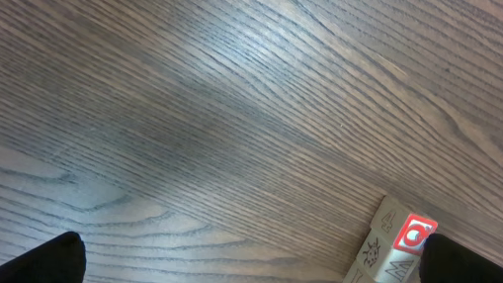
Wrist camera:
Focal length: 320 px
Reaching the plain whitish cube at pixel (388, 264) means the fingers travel 0.11 meters right, 0.12 meters down and 0.10 meters forward.
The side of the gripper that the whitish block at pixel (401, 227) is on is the right.
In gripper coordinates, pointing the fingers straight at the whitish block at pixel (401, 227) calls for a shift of 0.11 meters right and 0.09 meters down.
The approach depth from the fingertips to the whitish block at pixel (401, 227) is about 0.11 meters.
